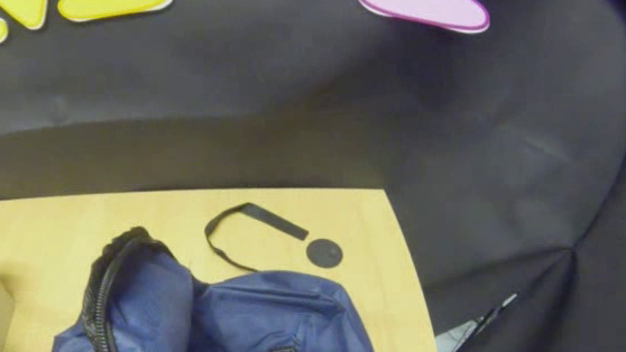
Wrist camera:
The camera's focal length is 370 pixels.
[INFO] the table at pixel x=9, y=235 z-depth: 19.6 inches
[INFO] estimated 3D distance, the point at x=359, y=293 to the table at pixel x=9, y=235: 24.4 inches
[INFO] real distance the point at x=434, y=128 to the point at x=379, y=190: 7.1 inches
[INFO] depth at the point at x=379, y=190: 27.4 inches
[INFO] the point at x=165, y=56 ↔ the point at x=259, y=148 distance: 8.6 inches
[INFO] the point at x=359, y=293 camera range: 20.1 inches
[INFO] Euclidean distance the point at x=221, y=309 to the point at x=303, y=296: 4.1 inches
